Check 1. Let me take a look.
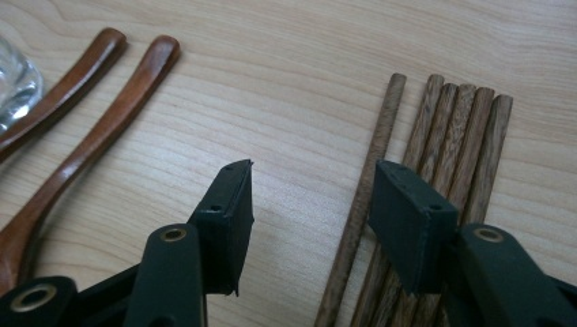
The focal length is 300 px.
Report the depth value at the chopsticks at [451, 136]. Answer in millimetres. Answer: roughly 121 millimetres
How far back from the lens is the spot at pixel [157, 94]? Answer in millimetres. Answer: roughly 149 millimetres
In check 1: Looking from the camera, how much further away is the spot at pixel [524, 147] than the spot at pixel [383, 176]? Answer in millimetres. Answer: roughly 36 millimetres
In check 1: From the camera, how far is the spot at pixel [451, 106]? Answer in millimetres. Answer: roughly 127 millimetres
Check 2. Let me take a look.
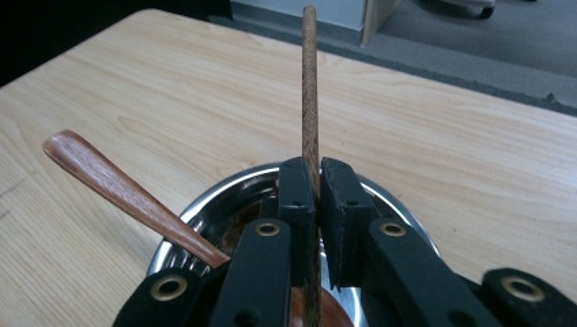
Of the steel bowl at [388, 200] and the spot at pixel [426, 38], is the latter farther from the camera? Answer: yes
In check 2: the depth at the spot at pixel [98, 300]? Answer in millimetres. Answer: roughly 179 millimetres
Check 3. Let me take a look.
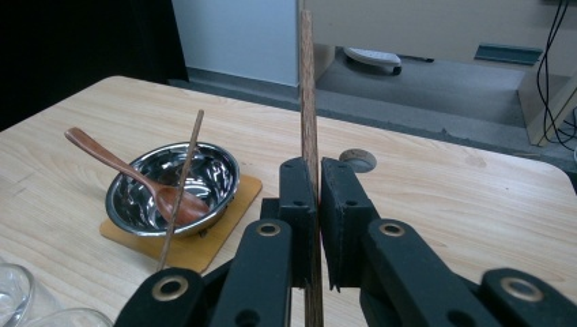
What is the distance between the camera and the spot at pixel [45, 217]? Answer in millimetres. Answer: roughly 343 millimetres
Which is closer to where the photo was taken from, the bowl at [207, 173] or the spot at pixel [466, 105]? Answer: the bowl at [207, 173]
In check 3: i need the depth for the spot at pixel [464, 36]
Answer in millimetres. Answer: roughly 1201 millimetres
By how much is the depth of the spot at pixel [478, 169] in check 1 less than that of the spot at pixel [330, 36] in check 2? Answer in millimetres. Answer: 1345 millimetres
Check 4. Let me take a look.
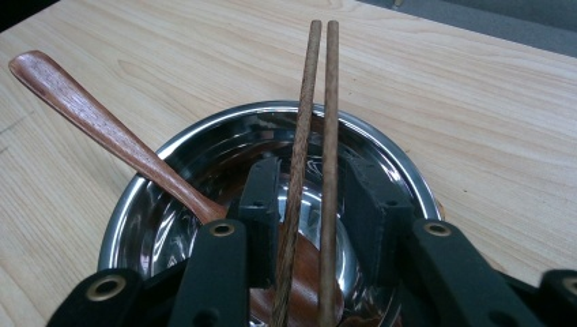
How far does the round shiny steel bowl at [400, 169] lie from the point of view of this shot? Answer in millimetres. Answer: roughly 127 millimetres
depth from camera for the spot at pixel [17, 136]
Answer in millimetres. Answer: roughly 229 millimetres
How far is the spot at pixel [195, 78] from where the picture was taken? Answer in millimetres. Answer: roughly 247 millimetres
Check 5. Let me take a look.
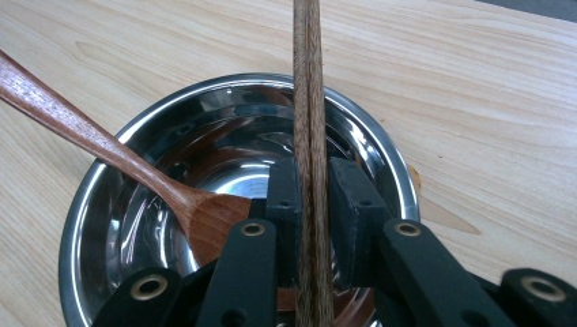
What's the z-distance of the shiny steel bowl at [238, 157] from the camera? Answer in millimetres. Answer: roughly 168 millimetres
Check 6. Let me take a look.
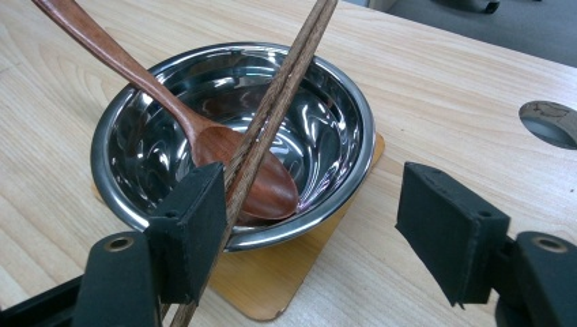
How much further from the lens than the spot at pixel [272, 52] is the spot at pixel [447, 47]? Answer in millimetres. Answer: roughly 91 millimetres
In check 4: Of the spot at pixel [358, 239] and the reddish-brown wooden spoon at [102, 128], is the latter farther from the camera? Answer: yes
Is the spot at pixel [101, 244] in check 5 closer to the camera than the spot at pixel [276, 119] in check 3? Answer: yes
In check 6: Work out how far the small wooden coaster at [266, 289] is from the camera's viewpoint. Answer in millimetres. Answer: roughly 142 millimetres
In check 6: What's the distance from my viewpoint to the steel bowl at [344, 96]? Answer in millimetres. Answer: roughly 160 millimetres
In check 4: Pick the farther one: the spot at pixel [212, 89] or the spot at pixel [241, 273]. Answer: the spot at pixel [212, 89]
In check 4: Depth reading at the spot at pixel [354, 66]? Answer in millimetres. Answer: roughly 238 millimetres
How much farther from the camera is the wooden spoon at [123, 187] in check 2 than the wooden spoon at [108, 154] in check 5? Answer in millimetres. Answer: 20 millimetres
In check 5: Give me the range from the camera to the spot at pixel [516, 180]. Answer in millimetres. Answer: roughly 160 millimetres
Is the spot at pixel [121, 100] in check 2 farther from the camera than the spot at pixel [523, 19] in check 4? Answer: no
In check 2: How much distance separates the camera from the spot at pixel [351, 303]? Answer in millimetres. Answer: roughly 163 millimetres
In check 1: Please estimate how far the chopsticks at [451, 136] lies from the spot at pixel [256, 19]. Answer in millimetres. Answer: roughly 117 millimetres
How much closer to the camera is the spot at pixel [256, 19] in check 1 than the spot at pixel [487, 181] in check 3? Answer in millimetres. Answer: 198 millimetres
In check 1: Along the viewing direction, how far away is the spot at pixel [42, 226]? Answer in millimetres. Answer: roughly 119 millimetres
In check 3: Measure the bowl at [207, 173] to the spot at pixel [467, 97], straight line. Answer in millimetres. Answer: roughly 1758 millimetres
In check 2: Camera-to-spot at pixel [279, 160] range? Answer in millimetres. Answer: roughly 239 millimetres
